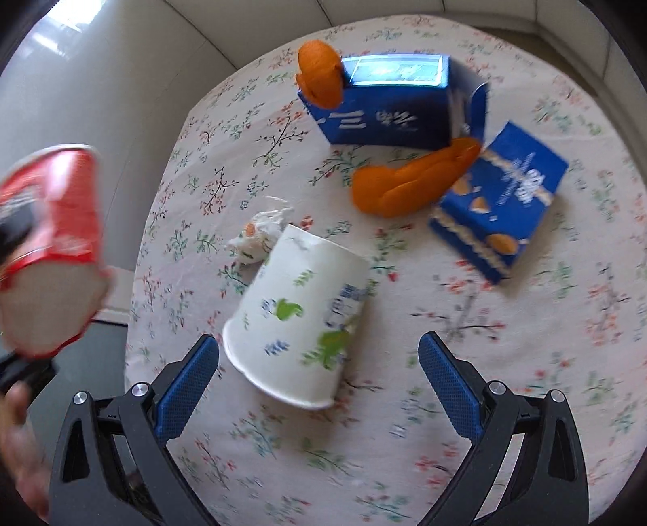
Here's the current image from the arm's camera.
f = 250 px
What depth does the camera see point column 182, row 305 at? 0.222 m.
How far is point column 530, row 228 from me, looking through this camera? 0.098 m.
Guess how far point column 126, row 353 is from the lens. 0.260 m.
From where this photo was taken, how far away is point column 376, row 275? 0.151 m.
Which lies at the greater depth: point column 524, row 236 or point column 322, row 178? Point column 322, row 178.
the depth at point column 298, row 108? 0.209 m.
